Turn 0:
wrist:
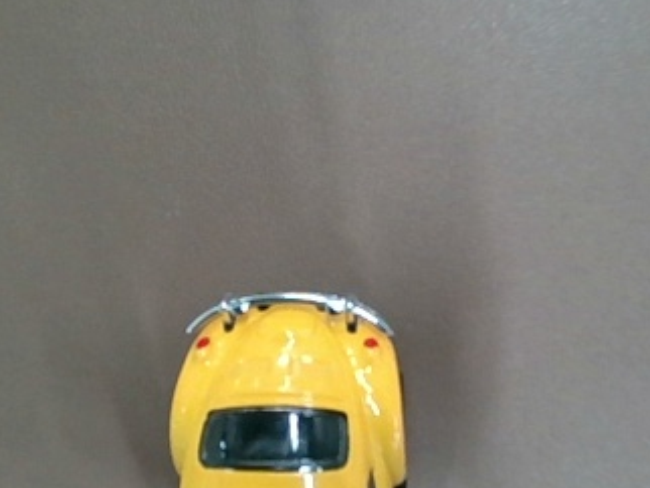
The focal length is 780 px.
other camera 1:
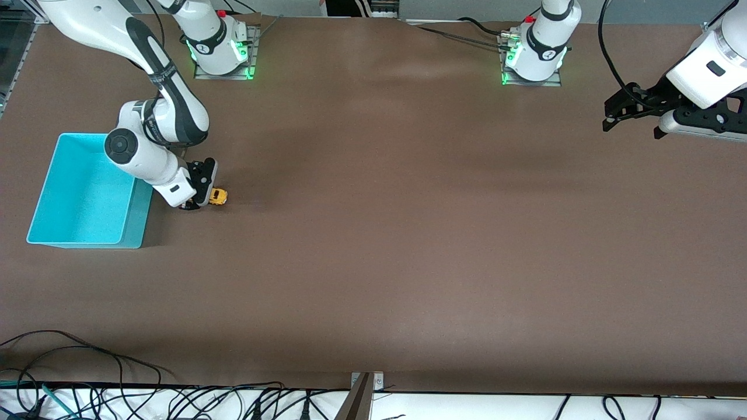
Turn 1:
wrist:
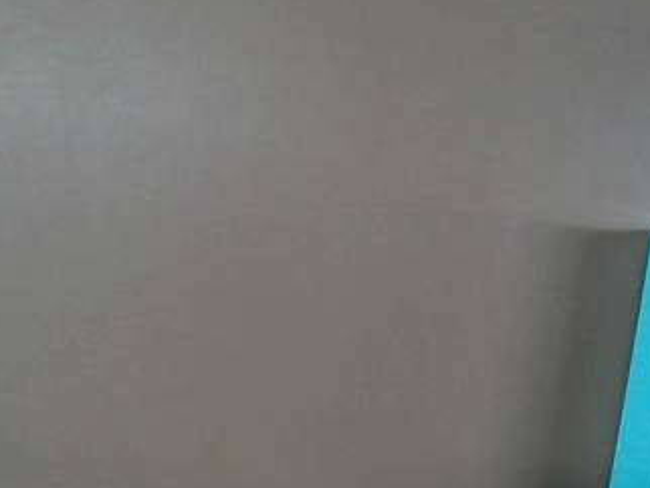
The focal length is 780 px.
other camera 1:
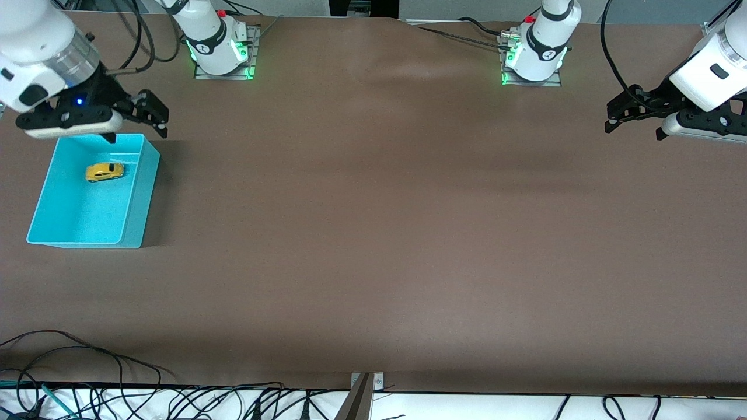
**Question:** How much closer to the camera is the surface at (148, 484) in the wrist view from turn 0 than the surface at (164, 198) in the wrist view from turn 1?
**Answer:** 0.399 meters

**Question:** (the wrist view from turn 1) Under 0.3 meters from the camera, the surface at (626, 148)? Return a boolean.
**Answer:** false

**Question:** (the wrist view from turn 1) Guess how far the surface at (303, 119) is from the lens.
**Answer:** approximately 0.578 meters

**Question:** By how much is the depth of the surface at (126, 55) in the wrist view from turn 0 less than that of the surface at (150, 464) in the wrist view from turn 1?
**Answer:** 0.403 meters

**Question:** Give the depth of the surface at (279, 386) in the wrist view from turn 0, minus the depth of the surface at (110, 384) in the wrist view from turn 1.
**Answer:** -0.439 meters

